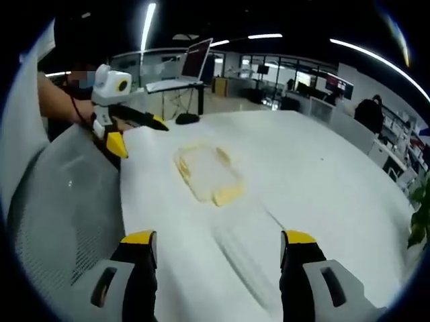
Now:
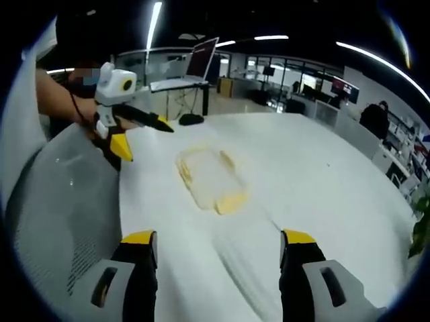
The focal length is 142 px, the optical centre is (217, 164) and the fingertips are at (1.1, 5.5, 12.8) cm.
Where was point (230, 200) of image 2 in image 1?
[227, 193]
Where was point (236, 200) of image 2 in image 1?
[233, 193]
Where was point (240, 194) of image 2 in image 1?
[236, 186]
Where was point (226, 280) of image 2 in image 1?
[227, 271]
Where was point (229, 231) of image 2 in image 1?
[227, 223]
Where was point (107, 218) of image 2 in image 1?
[110, 216]
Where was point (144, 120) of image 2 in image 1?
[139, 120]
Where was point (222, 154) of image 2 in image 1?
[218, 151]
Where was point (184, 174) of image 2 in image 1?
[182, 169]
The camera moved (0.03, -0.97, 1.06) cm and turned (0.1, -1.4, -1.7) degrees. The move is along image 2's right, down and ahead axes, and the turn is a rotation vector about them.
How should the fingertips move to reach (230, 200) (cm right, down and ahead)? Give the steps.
Match in image 1: (227, 193)
Lens distortion: small
With the camera's turn undone = (227, 193) rotated by (-0.1, 1.4, 1.7) degrees = (230, 194)
Parallax in y = 194 − 200 = -6 px, too small to triangulate
Depth by eye ≈ 25.7 cm
Right of the camera ≈ 2.3 cm
Down from the camera ≈ 6.7 cm
Offset = (right, down, depth) − fingertips = (2.3, 6.7, 25.7) − (1.1, 5.5, 12.8) = (1.2, 1.2, 12.9) cm
Between the fingers? no
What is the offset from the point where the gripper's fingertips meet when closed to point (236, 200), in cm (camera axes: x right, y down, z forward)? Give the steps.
Match in image 1: (233, 193)
Lens distortion: small
With the camera's turn undone = (233, 193) rotated by (-0.1, 1.4, 1.7) degrees = (236, 194)
Parallax in y = 194 − 200 = -6 px, too small to triangulate
Depth by eye ≈ 25.9 cm
Right of the camera ≈ 3.6 cm
Down from the camera ≈ 6.7 cm
Offset = (right, down, depth) − fingertips = (3.6, 6.7, 25.9) − (1.1, 5.5, 12.8) = (2.5, 1.2, 13.1) cm
Between the fingers? no
